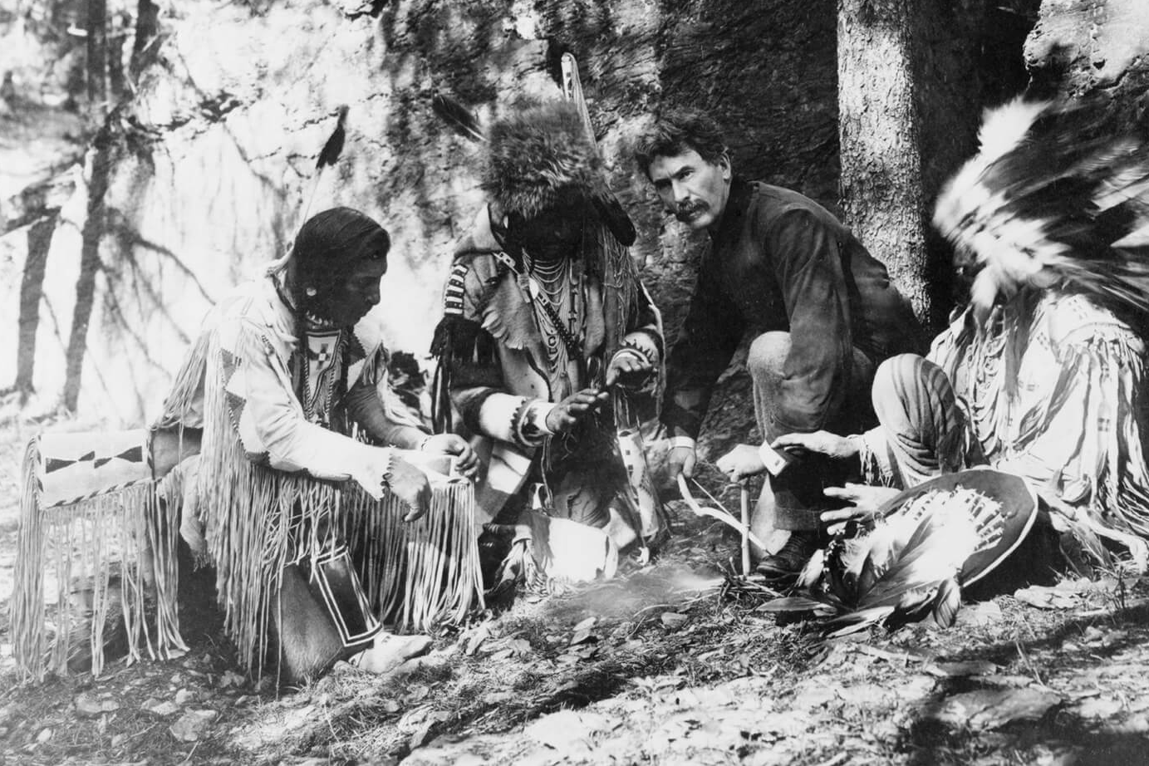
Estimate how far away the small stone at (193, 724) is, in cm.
313.1
